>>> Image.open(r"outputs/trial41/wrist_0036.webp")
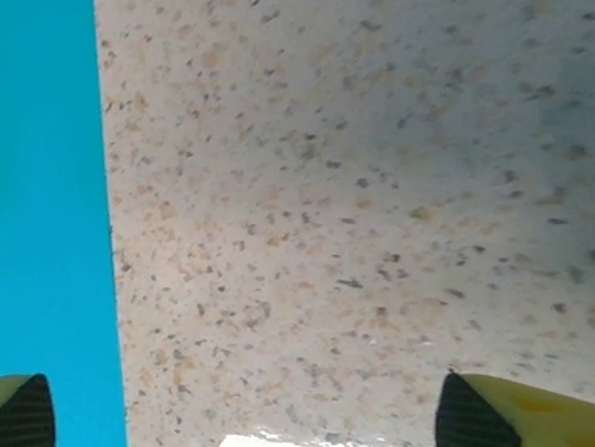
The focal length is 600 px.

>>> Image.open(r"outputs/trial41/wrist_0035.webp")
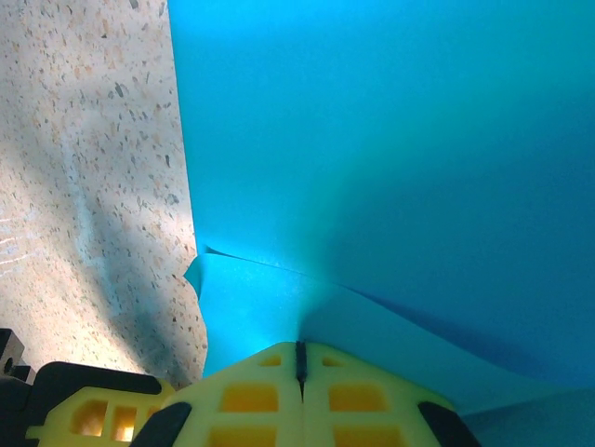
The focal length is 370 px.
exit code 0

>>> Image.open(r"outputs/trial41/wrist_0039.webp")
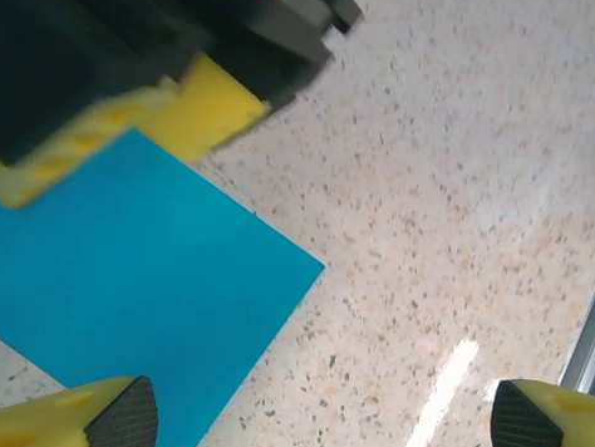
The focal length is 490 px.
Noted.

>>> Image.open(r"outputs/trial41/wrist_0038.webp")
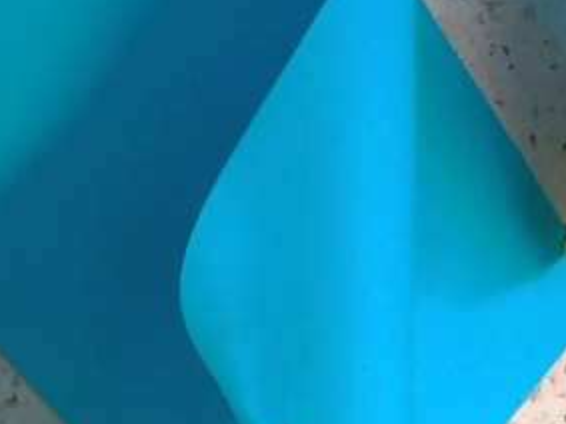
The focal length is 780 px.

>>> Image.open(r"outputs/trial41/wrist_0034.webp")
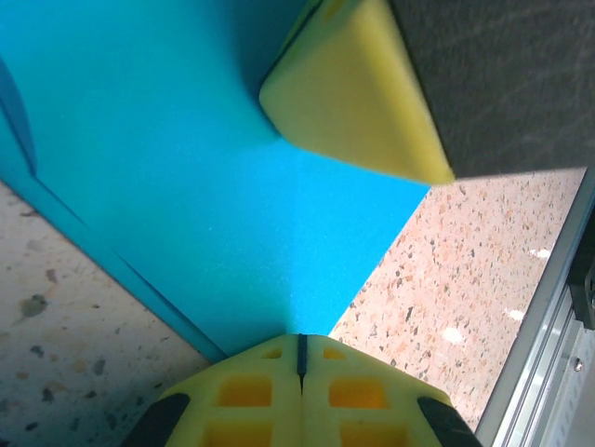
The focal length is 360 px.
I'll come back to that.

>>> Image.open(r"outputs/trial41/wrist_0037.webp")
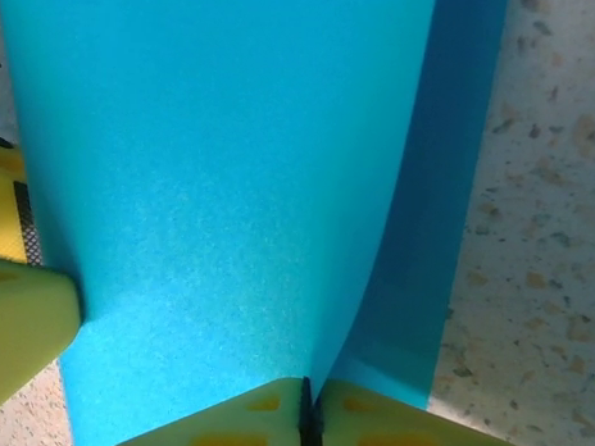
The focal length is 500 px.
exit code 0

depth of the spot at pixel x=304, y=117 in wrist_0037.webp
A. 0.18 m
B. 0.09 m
B. 0.09 m
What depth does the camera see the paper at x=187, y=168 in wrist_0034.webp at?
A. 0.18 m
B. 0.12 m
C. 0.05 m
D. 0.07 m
D. 0.07 m
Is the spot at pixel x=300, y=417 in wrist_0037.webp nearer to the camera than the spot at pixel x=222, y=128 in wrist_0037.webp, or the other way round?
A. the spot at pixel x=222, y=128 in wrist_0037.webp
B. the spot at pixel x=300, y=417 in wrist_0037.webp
B. the spot at pixel x=300, y=417 in wrist_0037.webp
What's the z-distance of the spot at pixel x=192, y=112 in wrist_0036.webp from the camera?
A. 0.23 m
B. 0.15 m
B. 0.15 m
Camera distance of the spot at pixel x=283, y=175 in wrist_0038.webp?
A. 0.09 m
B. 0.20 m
A. 0.09 m
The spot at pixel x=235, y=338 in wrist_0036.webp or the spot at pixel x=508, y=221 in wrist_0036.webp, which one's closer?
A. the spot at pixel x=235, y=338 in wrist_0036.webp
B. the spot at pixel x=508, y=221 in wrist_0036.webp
B. the spot at pixel x=508, y=221 in wrist_0036.webp
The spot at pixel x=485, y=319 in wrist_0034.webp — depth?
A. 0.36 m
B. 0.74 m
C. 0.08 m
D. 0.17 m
D. 0.17 m
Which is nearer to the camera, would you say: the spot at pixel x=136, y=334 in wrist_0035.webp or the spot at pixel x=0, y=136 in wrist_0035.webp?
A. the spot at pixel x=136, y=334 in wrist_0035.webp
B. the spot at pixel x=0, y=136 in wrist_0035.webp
A. the spot at pixel x=136, y=334 in wrist_0035.webp
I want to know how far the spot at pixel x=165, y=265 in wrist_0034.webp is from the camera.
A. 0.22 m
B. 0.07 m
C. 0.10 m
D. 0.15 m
B. 0.07 m
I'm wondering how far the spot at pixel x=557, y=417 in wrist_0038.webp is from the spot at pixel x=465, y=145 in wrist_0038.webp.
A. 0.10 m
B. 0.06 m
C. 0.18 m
B. 0.06 m
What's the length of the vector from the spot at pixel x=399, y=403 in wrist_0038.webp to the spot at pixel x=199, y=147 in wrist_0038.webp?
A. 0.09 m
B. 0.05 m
B. 0.05 m
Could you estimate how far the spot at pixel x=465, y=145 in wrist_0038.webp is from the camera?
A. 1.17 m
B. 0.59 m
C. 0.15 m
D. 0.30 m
C. 0.15 m
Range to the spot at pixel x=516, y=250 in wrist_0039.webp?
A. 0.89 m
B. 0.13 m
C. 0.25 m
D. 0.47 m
C. 0.25 m
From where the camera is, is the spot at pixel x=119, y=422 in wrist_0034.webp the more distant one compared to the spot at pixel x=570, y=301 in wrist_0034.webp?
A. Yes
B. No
B. No
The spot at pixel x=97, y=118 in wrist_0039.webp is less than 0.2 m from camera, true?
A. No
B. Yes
B. Yes
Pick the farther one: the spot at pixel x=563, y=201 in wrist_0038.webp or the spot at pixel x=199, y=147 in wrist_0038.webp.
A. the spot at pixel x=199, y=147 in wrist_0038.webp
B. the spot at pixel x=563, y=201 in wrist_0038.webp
B. the spot at pixel x=563, y=201 in wrist_0038.webp
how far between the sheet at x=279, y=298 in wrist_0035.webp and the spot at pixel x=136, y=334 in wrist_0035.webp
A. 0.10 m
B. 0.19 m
A. 0.10 m
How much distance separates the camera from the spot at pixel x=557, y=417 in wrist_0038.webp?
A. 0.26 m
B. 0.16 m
B. 0.16 m
